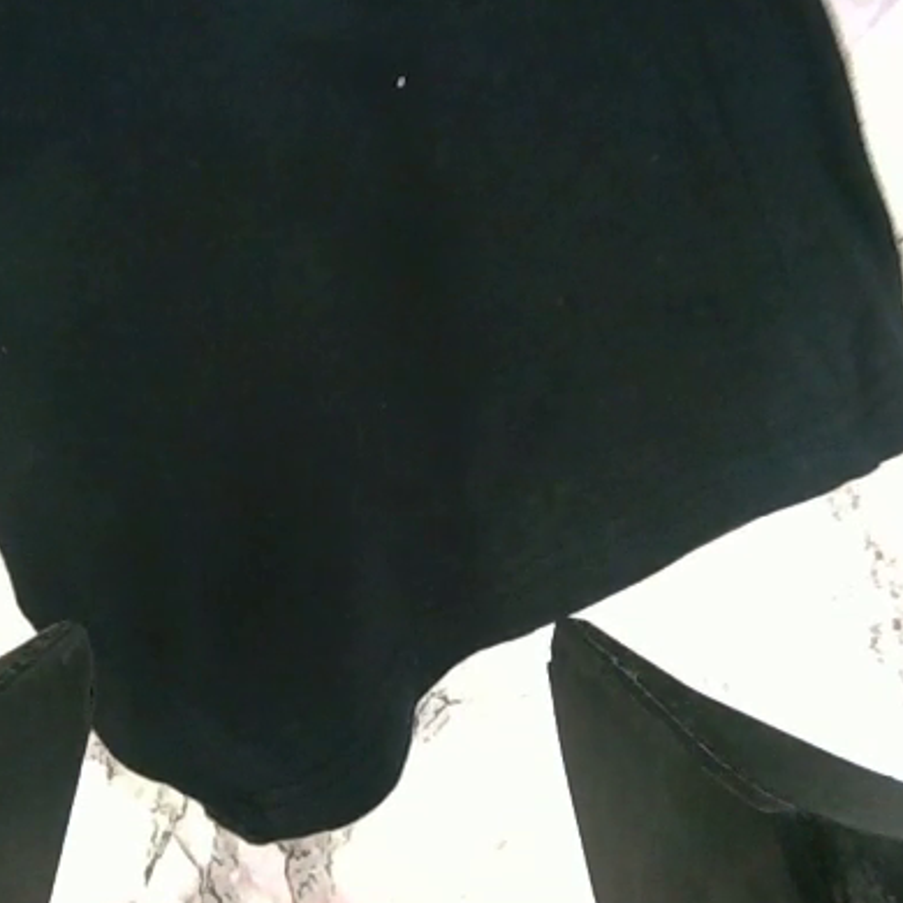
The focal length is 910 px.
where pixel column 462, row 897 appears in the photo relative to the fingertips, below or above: below
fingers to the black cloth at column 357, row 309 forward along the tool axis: 2.6 inches
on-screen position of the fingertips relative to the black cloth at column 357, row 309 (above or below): below
